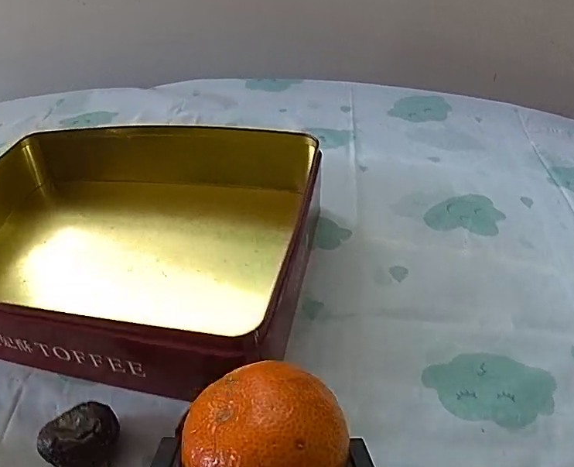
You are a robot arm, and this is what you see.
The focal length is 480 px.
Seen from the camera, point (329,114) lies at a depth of four hundred fifty-two millimetres.
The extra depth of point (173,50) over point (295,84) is one hundred twenty-four millimetres.
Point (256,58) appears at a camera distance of six hundred nineteen millimetres.
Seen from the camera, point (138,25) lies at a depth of six hundred six millimetres.
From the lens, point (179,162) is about three hundred forty-one millimetres away.
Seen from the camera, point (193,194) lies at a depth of three hundred forty-one millimetres.
